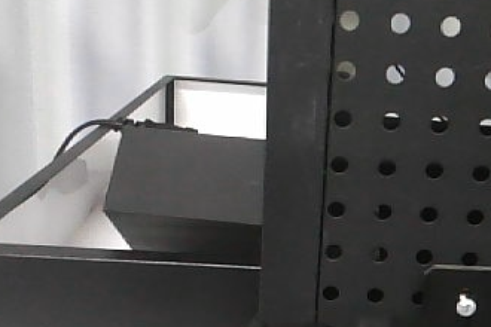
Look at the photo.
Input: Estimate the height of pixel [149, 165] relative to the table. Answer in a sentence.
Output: It's 0.101 m up.
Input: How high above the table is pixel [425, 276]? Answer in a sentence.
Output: Its height is 0.089 m.
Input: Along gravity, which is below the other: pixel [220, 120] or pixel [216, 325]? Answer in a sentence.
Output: It's pixel [220, 120].
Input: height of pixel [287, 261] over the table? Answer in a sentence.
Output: Its height is 0.092 m.
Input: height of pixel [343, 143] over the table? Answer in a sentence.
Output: It's 0.135 m up.
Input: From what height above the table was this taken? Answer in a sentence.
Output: The camera is at 0.212 m.
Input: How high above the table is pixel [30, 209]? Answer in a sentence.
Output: Its height is 0.057 m.
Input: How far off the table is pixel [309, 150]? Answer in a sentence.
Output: Its height is 0.132 m.
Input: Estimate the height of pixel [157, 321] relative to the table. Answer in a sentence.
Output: It's 0.046 m up.
